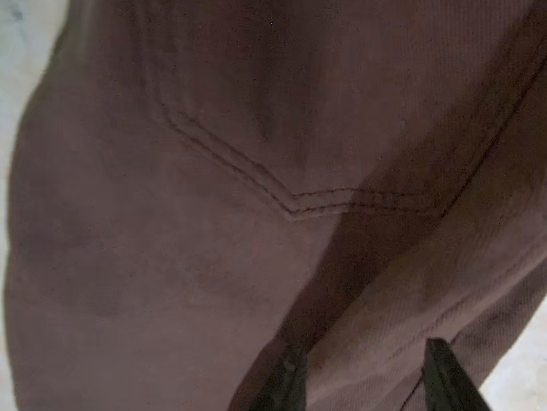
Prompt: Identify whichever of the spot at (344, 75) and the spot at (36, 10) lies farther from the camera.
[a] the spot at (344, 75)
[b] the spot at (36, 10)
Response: [b]

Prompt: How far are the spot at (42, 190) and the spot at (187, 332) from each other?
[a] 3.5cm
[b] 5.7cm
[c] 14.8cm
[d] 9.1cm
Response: [d]

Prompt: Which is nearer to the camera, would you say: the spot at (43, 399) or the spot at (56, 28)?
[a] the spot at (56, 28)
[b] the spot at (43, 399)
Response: [a]

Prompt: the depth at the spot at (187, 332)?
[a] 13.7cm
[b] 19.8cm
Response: [b]

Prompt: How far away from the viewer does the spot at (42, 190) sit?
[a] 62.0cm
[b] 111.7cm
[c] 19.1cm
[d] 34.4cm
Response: [c]

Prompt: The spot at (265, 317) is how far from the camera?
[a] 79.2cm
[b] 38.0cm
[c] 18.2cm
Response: [c]

